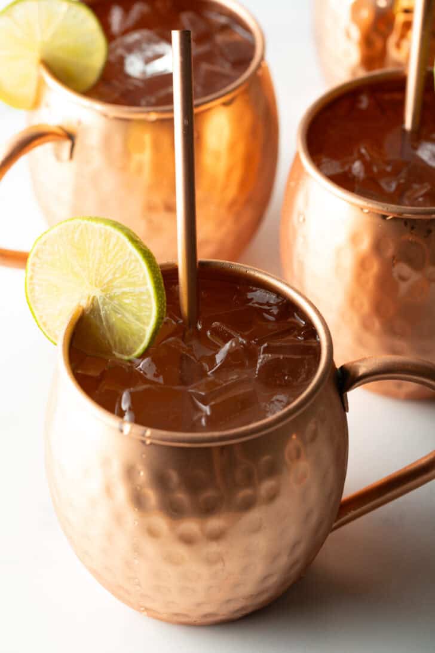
Looking at the metal drinking straw at pixel <185, 176>, how wide is it, in centimetres?
0.5 centimeters
Not the length, the width: how wide is the lime slice garnish at pixel <95, 286>?
[a] 3.0 centimeters [b] 4.9 centimeters
b
Estimate the mug rim at pixel <222, 433>'s real width, not how big it looks in the image.
[a] 4.9 centimeters [b] 7.7 centimeters
b
